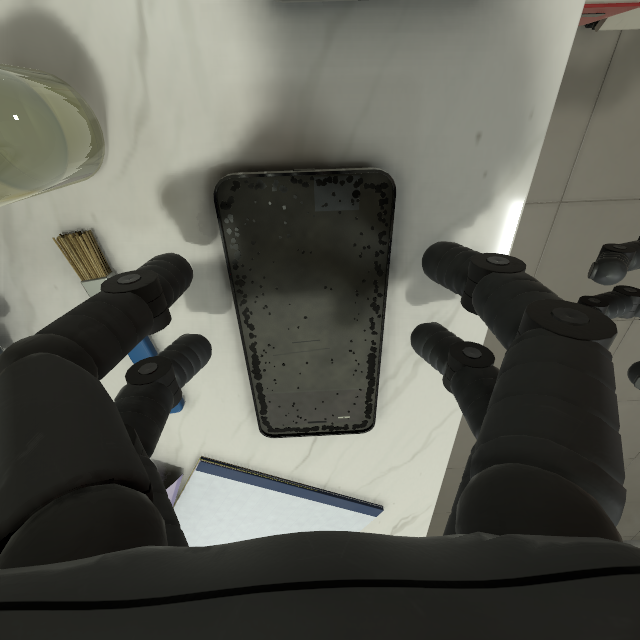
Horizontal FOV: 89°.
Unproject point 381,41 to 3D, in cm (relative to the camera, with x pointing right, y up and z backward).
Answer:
(2.2, 9.8, -11.5)

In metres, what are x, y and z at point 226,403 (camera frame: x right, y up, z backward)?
(-0.059, -0.053, -0.207)

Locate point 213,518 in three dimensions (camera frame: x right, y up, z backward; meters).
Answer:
(-0.089, -0.166, -0.272)

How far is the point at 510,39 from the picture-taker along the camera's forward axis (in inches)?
4.56

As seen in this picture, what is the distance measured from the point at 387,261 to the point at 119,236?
12.3cm

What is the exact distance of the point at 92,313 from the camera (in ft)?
0.273

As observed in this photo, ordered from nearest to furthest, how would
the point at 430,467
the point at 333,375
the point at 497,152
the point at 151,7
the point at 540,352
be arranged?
the point at 540,352 < the point at 151,7 < the point at 497,152 < the point at 333,375 < the point at 430,467

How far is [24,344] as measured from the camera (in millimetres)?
71

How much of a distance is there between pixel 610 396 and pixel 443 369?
0.074m

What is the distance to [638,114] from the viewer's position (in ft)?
2.579

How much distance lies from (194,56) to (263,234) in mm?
65

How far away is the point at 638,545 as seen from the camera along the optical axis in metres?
1.993

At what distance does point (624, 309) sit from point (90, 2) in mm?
317

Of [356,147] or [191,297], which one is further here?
[191,297]

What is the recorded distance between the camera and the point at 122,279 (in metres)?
0.099

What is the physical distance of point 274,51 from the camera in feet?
0.378

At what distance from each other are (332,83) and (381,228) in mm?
57

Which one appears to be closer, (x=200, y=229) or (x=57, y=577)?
(x=57, y=577)

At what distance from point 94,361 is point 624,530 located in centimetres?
292.6

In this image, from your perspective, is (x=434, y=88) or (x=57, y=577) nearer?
(x=57, y=577)

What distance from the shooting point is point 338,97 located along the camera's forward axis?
12.3 cm

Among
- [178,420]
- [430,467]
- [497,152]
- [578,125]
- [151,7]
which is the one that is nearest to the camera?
[151,7]

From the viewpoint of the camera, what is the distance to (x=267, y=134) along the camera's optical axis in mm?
129
